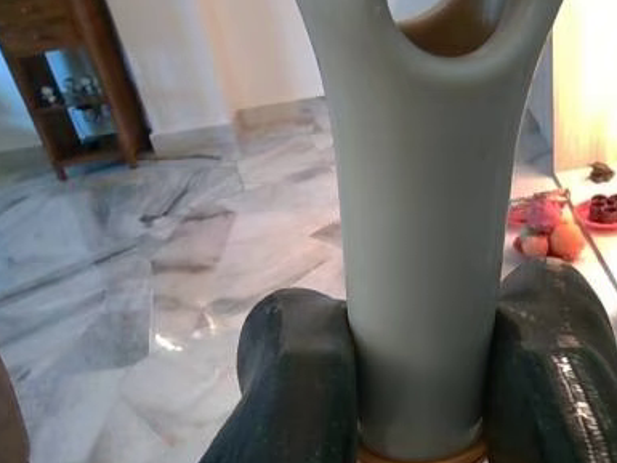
[request] the depth at the spot at pixel (595, 319)? No need to be exact.
[reply] 9cm.
[request] the depth at the spot at pixel (436, 361)? No need to be exact.
[reply] 8cm.
[request] the depth at the spot at pixel (564, 257)? No need to be exact.
[reply] 142cm.
[request] the depth at the spot at pixel (475, 122)? No need to be exact.
[reply] 7cm.
